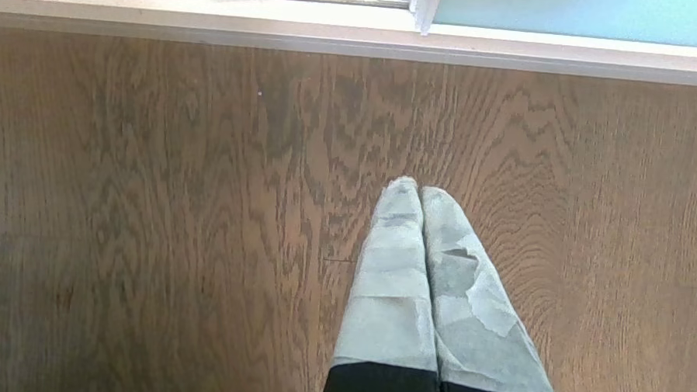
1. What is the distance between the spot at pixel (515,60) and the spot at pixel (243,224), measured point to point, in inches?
That's roughly 13.4 in.
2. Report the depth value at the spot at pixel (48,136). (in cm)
56.4 cm from the camera.
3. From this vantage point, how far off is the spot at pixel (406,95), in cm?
It's 54.8 cm away.
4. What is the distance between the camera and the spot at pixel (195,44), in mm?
It's 553 mm away.
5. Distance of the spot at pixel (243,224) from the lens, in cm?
It's roughly 56.1 cm from the lens.
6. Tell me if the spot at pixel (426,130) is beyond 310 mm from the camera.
yes
